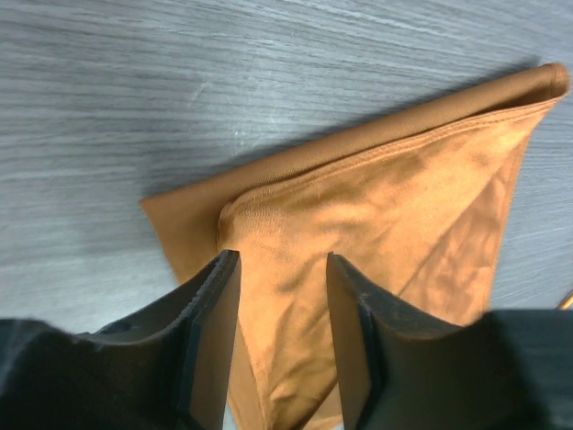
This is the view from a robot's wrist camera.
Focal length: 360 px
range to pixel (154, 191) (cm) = 14
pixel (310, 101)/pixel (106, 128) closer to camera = pixel (106, 128)
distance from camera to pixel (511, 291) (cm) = 35
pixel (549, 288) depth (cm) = 40
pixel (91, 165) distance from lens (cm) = 13
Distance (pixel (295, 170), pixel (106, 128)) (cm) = 8
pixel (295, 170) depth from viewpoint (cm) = 17
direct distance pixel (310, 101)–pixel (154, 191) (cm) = 8
